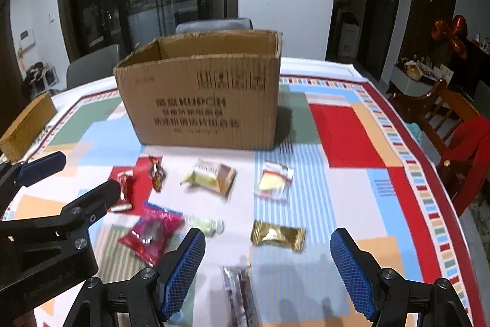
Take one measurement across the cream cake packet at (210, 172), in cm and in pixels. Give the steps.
Physical span ≈ 3.6 cm
Edges: (205, 190), (214, 162)
Span in pixels = √((214 - 205)² + (190 - 162)²) = 29 px
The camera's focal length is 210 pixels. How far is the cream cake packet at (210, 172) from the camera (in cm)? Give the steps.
Distance from the camera = focal length · physical span / span in pixels = 210 · 3.6 / 29 = 26.1 cm
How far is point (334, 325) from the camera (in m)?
0.16
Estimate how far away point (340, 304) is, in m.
0.18
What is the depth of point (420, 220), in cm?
24.2
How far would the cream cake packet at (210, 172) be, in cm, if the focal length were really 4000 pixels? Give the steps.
Distance from the camera = focal length · physical span / span in pixels = 4000 · 3.6 / 29 = 496.6 cm
